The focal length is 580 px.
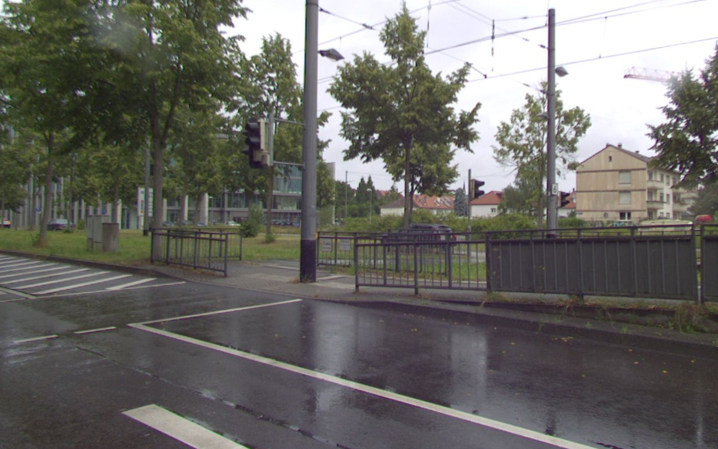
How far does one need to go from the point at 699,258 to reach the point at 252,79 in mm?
27362

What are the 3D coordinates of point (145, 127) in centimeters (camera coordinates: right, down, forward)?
(-681, -302, 1914)

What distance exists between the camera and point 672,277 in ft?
21.6

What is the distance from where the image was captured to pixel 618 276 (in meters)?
7.13

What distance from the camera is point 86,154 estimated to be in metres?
51.6

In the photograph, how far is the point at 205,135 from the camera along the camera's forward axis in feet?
129

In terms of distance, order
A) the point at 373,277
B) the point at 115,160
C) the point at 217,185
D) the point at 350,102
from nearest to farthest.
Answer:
the point at 373,277 < the point at 350,102 < the point at 115,160 < the point at 217,185

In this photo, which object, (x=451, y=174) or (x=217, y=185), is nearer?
(x=451, y=174)

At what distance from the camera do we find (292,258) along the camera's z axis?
14771 millimetres

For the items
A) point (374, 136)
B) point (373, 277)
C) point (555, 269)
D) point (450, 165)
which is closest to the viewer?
point (555, 269)

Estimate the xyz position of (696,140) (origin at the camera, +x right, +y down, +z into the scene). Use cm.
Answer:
(1656, -397, 2730)

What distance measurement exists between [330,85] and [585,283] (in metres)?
18.5

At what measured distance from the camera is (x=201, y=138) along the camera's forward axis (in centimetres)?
3870

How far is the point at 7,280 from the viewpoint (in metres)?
11.4

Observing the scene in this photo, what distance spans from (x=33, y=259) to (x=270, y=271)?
7.75m

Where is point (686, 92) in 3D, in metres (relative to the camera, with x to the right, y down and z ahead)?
(15.42, -6.04, 26.20)

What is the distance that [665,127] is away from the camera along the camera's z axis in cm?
2712

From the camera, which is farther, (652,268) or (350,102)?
(350,102)

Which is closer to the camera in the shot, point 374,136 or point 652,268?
point 652,268

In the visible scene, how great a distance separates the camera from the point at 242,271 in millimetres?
12439

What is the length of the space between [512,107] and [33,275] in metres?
28.2

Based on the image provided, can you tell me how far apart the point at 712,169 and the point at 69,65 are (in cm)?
2787

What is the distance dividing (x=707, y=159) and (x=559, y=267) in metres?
25.5
